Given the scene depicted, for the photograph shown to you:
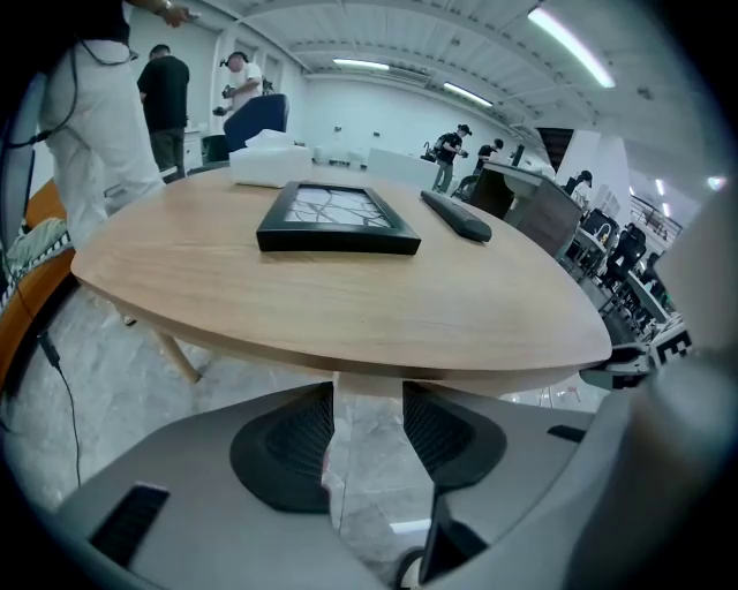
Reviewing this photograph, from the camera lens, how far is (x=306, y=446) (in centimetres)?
6.5

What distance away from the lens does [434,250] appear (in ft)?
0.472

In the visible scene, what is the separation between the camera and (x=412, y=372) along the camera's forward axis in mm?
71

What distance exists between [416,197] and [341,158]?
5196 millimetres

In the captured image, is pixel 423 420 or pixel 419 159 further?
pixel 419 159

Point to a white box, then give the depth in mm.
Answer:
[271, 160], 172 mm

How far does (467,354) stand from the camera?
2.96 inches

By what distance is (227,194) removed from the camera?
16.8cm

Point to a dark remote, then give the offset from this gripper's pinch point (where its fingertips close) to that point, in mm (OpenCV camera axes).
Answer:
(456,216), offset (106, -156, 88)

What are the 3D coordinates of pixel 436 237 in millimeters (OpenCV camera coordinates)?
(71, -60, 168)

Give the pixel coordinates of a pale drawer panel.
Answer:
[369, 382]

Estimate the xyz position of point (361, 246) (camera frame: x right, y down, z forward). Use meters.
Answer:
(-0.004, -0.033, 0.114)

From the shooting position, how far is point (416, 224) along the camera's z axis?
0.601ft

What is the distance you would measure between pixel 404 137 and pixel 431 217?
5.287m

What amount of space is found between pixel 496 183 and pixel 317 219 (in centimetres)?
177.9

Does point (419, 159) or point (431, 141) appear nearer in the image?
point (419, 159)

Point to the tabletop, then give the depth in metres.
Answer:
[347,301], 0.085 metres

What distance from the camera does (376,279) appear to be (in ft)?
0.330

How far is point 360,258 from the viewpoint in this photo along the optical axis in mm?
112

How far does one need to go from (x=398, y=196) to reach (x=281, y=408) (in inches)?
12.44

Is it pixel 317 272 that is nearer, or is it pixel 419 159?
pixel 317 272
